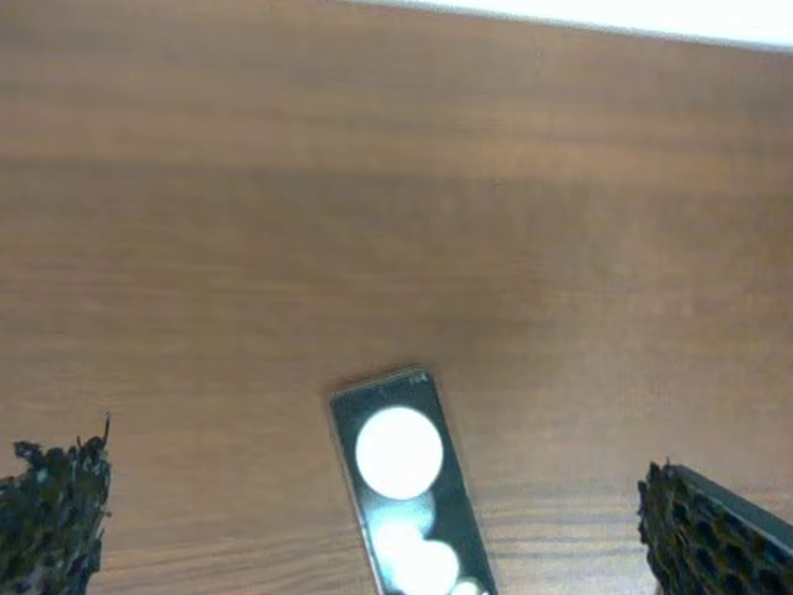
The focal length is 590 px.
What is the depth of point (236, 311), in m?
0.382
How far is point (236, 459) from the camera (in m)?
0.362
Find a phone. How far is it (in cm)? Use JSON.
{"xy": [403, 466], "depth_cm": 37.5}
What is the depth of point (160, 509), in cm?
34.6
